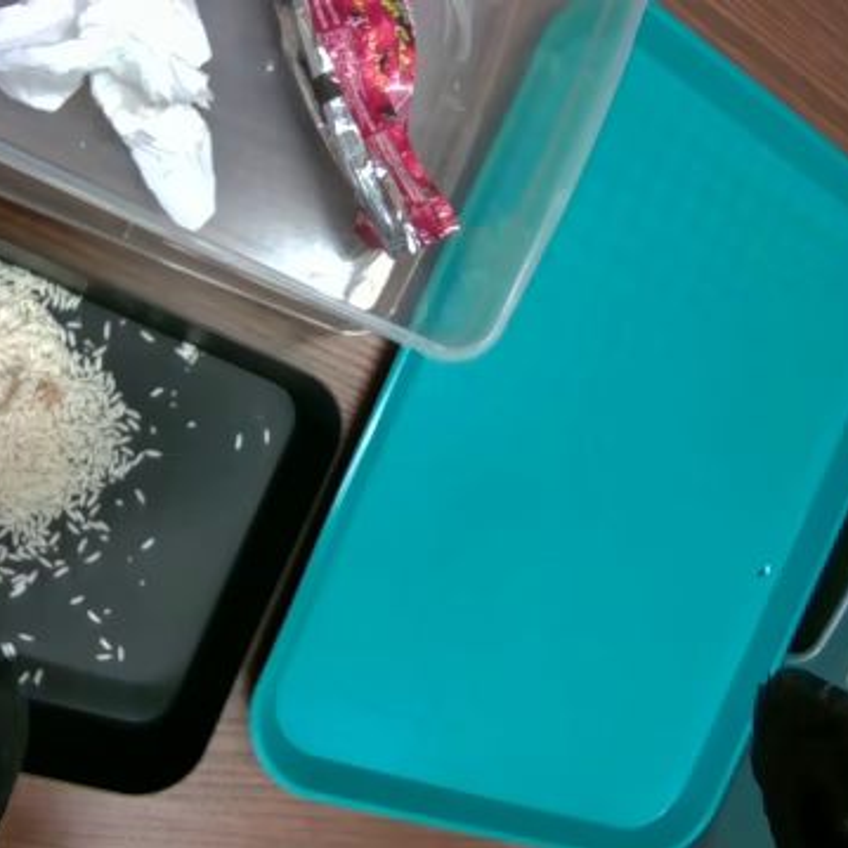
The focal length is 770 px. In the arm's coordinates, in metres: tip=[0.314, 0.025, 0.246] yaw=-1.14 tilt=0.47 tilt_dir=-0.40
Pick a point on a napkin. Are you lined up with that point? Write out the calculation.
Napkin: pixel (131, 46)
Where the gripper would land: (184, 425)
Error right in the image ≈ -0.018 m
Error up in the image ≈ 0.135 m
Image right, in the arm's axes = (cos(yaw), sin(yaw)) = (cos(-1.14), sin(-1.14)) = (0.418, -0.909)
Image up, in the arm's axes = (-sin(yaw), cos(yaw)) = (0.909, 0.418)
Move = error right * image right + error up * image up = -0.018 * (0.418, -0.909) + 0.135 * (0.909, 0.418) = (0.115, 0.073) m
Goal = tip + move = (0.314, 0.025) + (0.115, 0.073) = (0.429, 0.098) m
Length of the move = sqrt(0.115^2 + 0.073^2) = 0.136 m
Lined up (within 0.02 m)? 0.136 >= 0.02, so no
